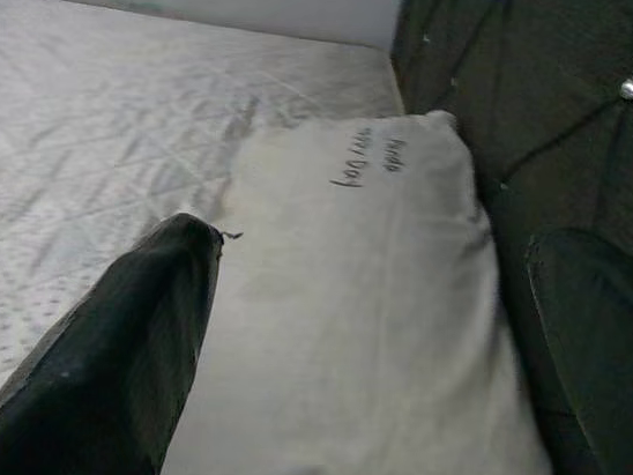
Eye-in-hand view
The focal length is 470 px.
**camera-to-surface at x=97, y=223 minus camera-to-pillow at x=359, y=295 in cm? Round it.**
29

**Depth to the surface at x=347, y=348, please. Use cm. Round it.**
35

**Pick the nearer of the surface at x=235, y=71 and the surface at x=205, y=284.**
surface at x=205, y=284

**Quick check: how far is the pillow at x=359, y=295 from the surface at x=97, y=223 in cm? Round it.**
45

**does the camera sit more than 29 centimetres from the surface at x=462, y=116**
Yes

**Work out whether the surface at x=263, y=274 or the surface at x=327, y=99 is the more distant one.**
surface at x=327, y=99

